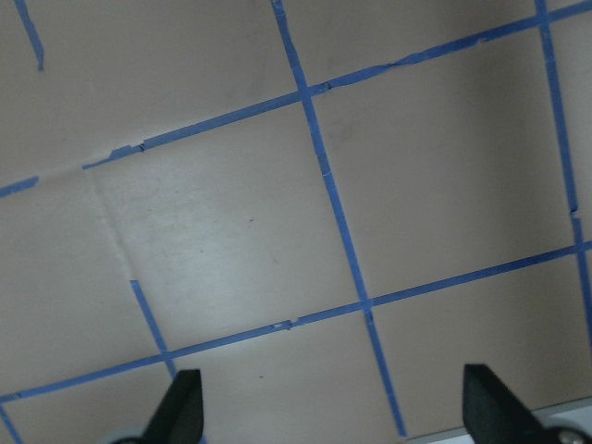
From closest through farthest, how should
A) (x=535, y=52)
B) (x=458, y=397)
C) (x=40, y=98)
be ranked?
(x=535, y=52) → (x=40, y=98) → (x=458, y=397)

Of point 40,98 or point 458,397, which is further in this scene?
point 458,397

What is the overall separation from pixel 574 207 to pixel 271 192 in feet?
1.06

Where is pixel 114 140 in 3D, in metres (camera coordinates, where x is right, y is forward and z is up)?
(-0.193, 0.453, 0.086)

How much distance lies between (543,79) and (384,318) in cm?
29.9

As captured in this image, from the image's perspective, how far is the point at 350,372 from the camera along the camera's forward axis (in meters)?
0.52

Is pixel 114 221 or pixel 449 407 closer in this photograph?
pixel 114 221

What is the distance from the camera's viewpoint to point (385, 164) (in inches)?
17.67

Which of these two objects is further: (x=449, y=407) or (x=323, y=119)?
(x=449, y=407)

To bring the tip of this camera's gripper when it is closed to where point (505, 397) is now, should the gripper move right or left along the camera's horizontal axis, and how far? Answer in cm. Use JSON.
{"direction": "right", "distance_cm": 4.7}

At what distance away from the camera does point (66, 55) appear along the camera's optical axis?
0.43 metres

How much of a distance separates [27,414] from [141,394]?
0.16 meters

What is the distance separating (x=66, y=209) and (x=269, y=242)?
22.8cm

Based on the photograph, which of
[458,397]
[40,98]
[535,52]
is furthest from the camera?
[458,397]

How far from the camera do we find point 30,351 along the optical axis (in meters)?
0.53

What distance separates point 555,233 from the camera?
46.2 centimetres

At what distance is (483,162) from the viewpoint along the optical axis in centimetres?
44.5

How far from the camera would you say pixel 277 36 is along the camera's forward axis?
42.0 cm

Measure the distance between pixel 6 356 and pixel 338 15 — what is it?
55.3 cm

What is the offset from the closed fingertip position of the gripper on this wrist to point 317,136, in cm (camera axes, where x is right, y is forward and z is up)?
(0.9, 28.4, 14.6)

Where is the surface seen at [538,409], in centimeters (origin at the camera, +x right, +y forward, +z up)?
(29.4, 52.2, -22.9)

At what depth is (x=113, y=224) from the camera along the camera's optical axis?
47.8cm

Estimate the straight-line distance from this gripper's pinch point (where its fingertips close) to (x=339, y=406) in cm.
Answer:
41.0

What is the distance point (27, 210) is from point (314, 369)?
375 mm

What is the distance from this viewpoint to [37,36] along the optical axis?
427mm

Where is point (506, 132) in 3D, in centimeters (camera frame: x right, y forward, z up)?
(21.1, 43.6, 9.1)

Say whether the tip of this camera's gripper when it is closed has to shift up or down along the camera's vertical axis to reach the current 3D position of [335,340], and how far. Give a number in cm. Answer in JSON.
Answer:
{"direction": "down", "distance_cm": 8.2}
